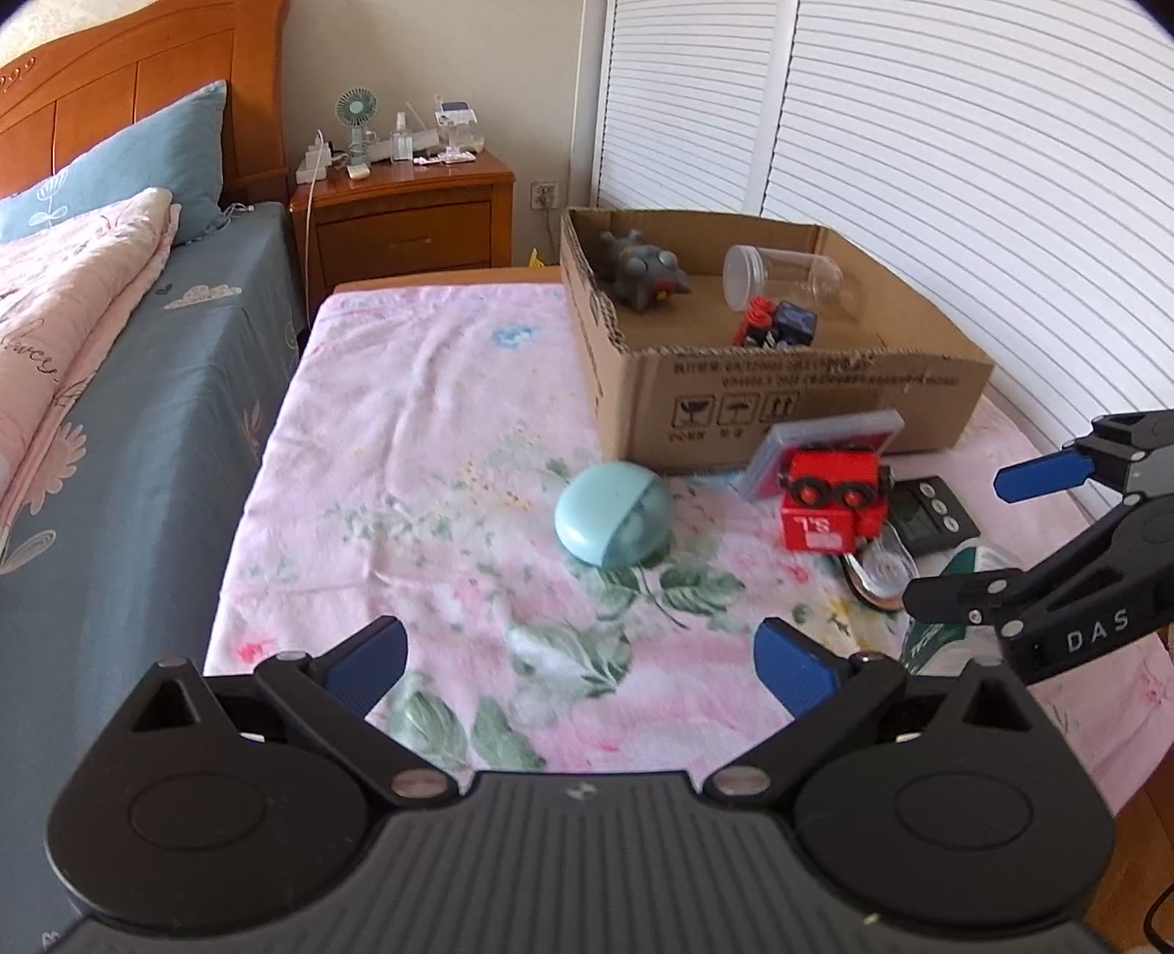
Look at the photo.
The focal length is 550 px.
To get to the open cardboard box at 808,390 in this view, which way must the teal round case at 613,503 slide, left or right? Right.
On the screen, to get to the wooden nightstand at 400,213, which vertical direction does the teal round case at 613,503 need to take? Up.
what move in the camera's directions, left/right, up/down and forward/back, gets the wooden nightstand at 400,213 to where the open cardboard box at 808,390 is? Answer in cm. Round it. Right by 49 cm; down by 52 cm; back by 72 cm.
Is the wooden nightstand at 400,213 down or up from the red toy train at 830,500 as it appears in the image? Up.
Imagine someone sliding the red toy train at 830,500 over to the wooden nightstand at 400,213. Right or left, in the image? Left.
